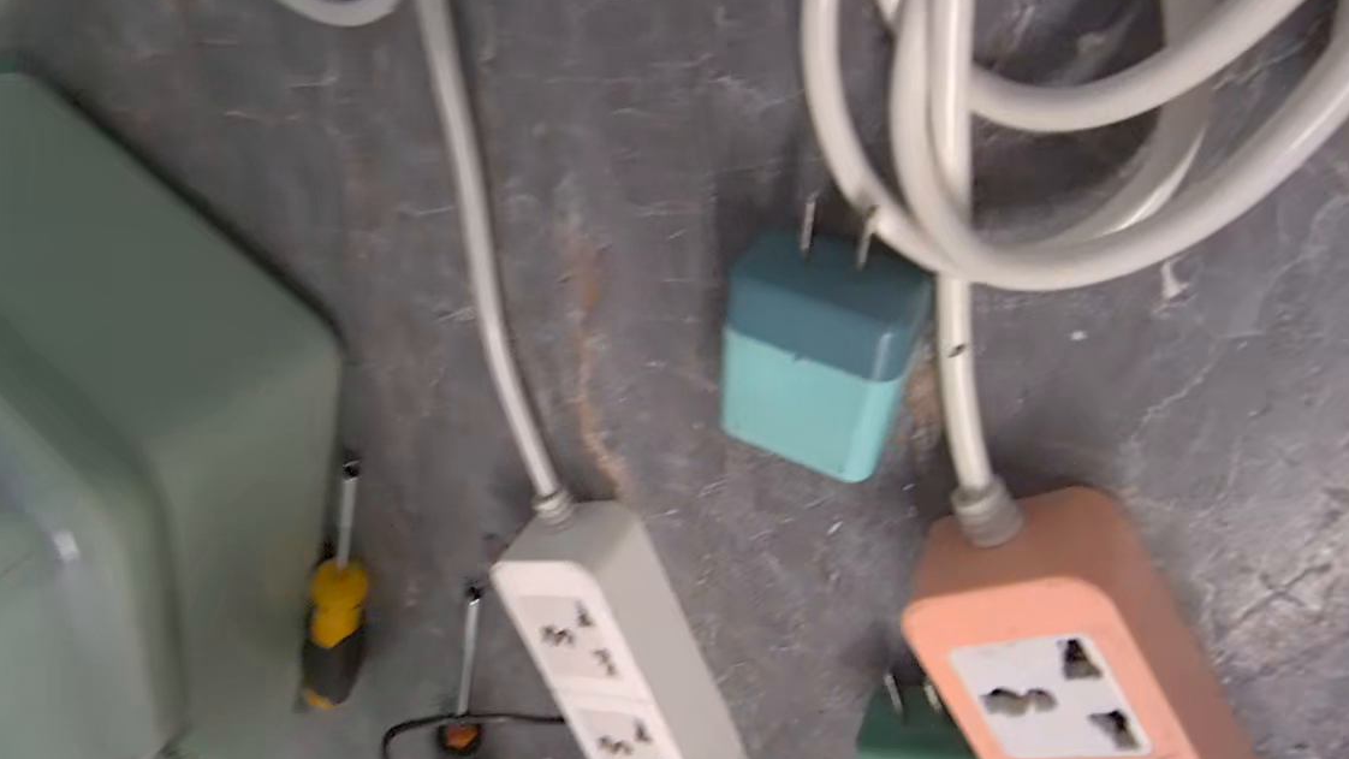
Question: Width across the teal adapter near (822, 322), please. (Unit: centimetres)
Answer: About 4.2 cm.

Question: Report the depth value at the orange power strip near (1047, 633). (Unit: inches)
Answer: Looks like 7.1 in.

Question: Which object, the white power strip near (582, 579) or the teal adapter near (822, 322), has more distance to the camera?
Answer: That would be the white power strip.

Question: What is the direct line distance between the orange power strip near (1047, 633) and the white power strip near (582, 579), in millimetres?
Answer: Straight line: 140 mm.

